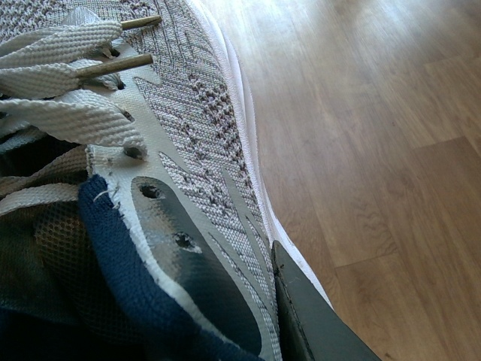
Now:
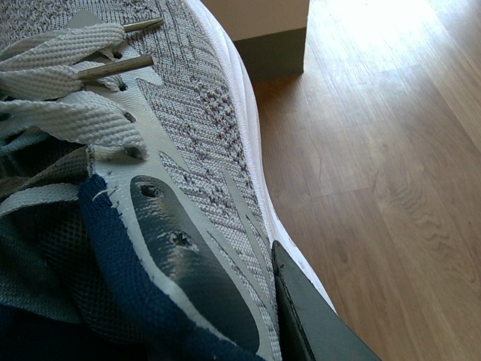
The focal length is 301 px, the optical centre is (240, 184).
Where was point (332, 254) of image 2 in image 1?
[331, 253]
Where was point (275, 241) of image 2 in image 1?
on the gripper
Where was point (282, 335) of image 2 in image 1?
on the gripper
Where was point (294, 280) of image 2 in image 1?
on the gripper
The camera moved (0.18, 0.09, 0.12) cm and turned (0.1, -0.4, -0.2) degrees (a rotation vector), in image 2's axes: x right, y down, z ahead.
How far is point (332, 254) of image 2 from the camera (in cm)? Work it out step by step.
In image 1: (331, 253)
Lens distortion: small
Without the rotation = (331, 253) rotated by (-0.1, 0.4, 0.2) degrees = (333, 254)
Parallax in x = 333 - 332 = 1 px, too small to triangulate
Depth: about 49.9 cm
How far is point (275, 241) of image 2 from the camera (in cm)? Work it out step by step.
In image 1: it moves with the camera, so can't triangulate
Depth: about 9.1 cm
